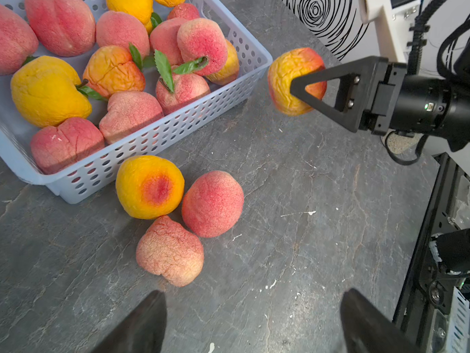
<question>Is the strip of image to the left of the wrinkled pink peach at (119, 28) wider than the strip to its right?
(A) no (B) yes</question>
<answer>A</answer>
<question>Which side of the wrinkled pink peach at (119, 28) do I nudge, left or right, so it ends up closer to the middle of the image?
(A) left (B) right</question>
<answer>A</answer>
